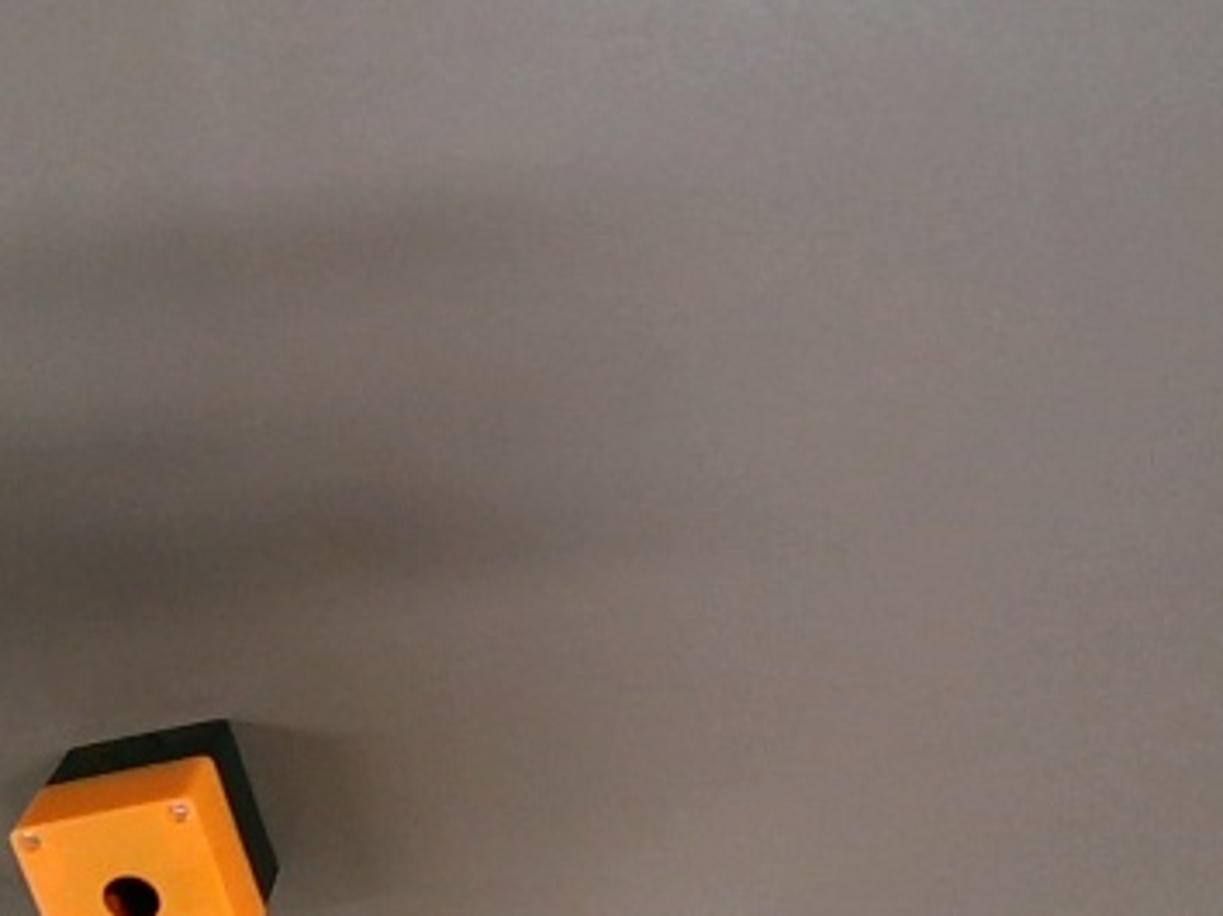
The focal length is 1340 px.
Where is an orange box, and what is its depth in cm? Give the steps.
Location: (146, 865)
Opposite edges: (25, 886), (266, 838)
Span in pixels = sqrt((266 - 25)^2 + (886 - 838)^2) = 246 px
Actual span ≈ 9.3 cm
Depth = focal length * actual span / span in pixels = 1340 * 9.3 / 246 = 50.7 cm
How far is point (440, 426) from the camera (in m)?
0.51
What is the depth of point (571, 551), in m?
0.53
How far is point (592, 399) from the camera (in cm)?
50.9
